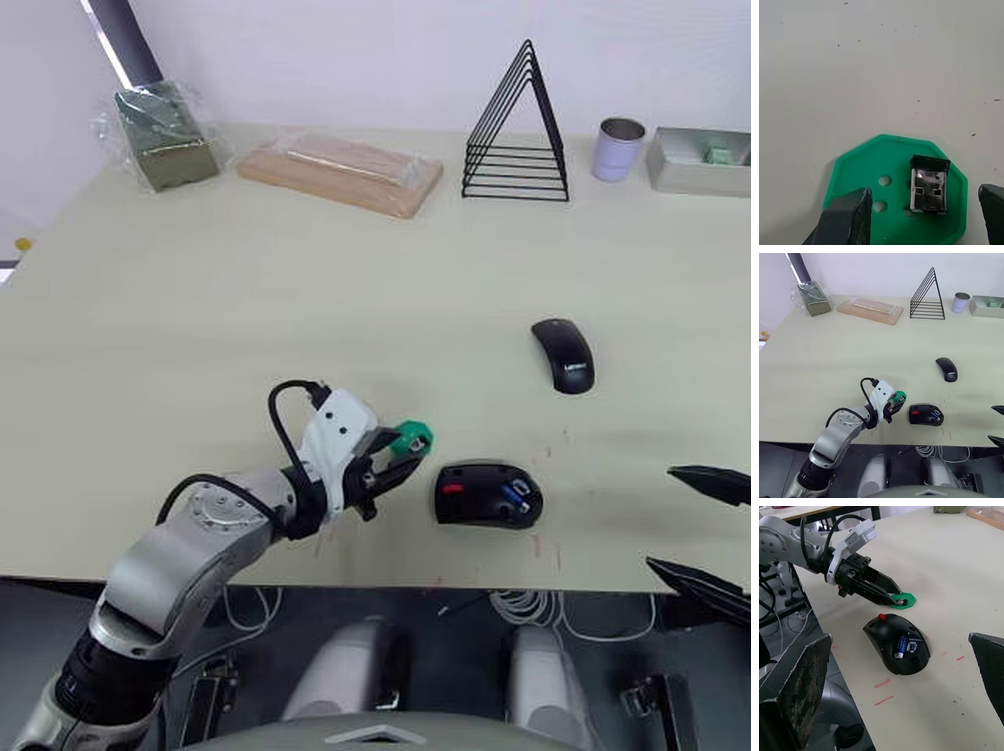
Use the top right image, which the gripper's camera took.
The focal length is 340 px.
| required jaw opening for the tiny dark receiver seen at (929, 185) (cm) | 1.2 |
| the tiny dark receiver seen at (929, 185) z-depth (cm) | 11.4 |
